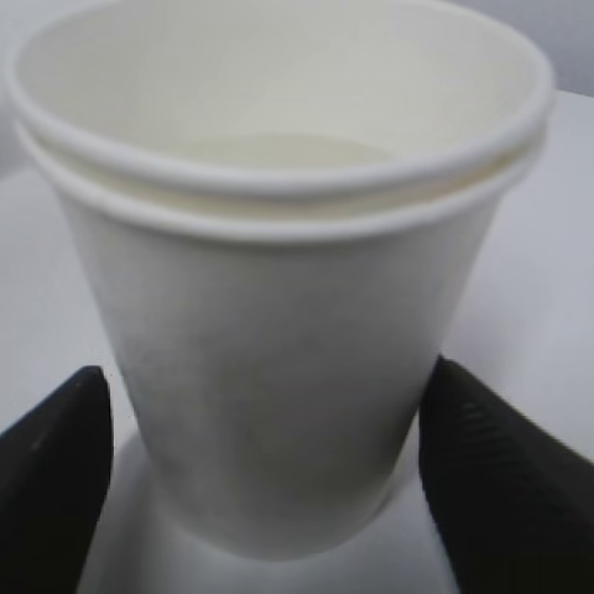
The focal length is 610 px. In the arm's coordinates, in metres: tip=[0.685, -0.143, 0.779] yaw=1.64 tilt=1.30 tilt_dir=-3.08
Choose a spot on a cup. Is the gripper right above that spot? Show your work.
Cup: at (347, 108)
Going straight down, the gripper lands at: (261, 466)
Gap right in the image ≈ 0.016 m
Gap up in the image ≈ 0.041 m
Image right, in the arm's axes = (cos(yaw), sin(yaw)) = (cos(1.64), sin(1.64)) = (-0.069, 0.998)
Image up, in the arm's axes = (-sin(yaw), cos(yaw)) = (-0.998, -0.069)
Move = gap right × image right + gap up × image up = 0.016 × (-0.069, 0.998) + 0.041 × (-0.998, -0.069) = (-0.042, 0.013) m
Target = tip + move = (0.685, -0.143) + (-0.042, 0.013) = (0.643, -0.130) m
Distance to move = √((-0.042)² + 0.013²) = 0.044 m
Lined up (within 0.02 m)? 0.044 ≥ 0.02, so no
